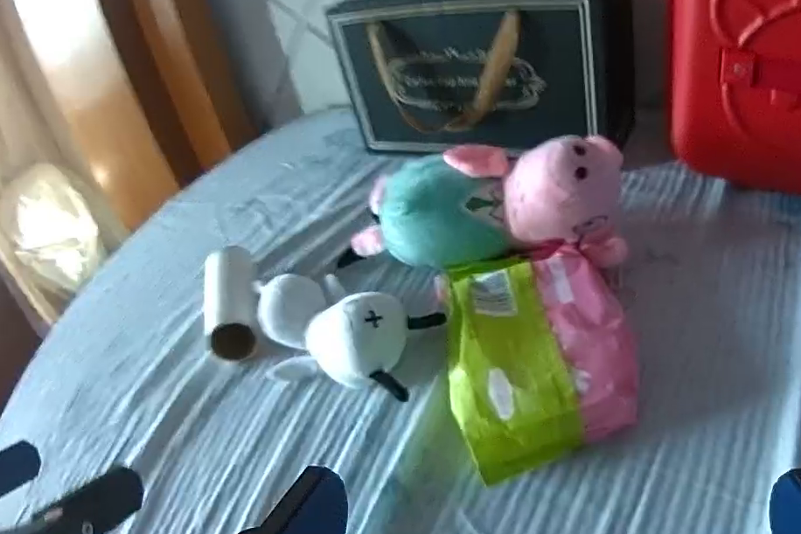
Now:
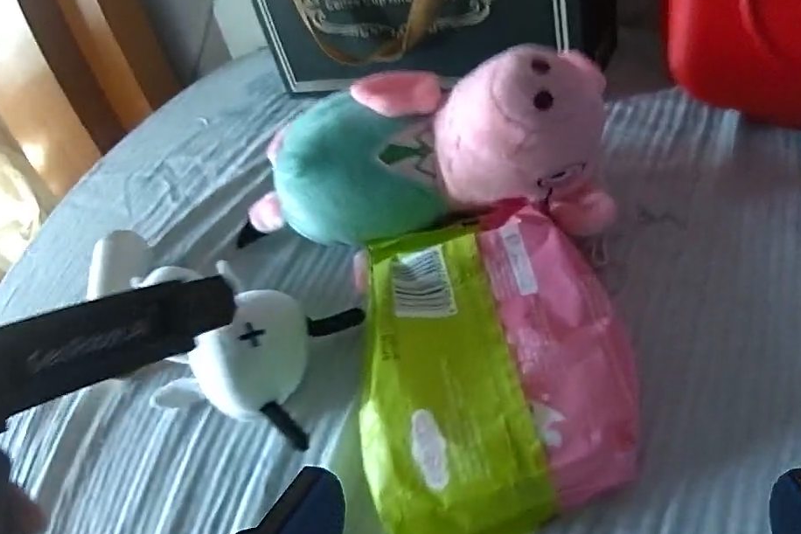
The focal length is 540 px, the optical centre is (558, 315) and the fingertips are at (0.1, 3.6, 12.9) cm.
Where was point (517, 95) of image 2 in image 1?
[564, 169]
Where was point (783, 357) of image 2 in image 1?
[745, 352]
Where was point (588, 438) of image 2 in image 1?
[605, 387]
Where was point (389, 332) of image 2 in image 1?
[472, 322]
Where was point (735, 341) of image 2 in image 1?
[711, 340]
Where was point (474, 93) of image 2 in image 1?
[535, 165]
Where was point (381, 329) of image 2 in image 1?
[466, 319]
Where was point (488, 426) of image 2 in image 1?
[540, 379]
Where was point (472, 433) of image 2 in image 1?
[530, 383]
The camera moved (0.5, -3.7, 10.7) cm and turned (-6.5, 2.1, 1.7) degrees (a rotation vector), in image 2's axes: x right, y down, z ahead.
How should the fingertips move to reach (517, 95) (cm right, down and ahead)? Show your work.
Same point in image 1: (564, 169)
Lens distortion: too large to triangulate
Depth by eye ≈ 18.9 cm
Right of the camera ≈ -1.5 cm
Down from the camera ≈ -8.2 cm
Offset = (right, down, depth) - fingertips = (-1.5, -8.2, 18.9) - (0.1, 3.6, 12.9) = (-1.6, -11.8, 6.0) cm
Between the fingers? no
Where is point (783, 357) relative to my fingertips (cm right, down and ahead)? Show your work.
Same point in image 1: (745, 352)
Lens distortion: small
With the camera's turn undone = (745, 352) rotated by (6.5, -2.1, -1.7) degrees = (723, 285)
Parallax in y = 285 - 357 = -72 px
Pixels from centre = 285 - 315 = -30 px
Depth = (focal length * move down - pixels from centre * move ahead) / parallax = (540 * (-3.7) - (-30) * 10.7) / (-72) = (-1998 - (-321)) / (-72) = -1677 / (-72) = 23.3 cm
Right of the camera ≈ 10.3 cm
Down from the camera ≈ 2.0 cm
Offset = (right, down, depth) - fingertips = (10.3, 2.0, 23.3) - (0.1, 3.6, 12.9) = (10.2, -1.6, 10.4) cm
Between the fingers? no
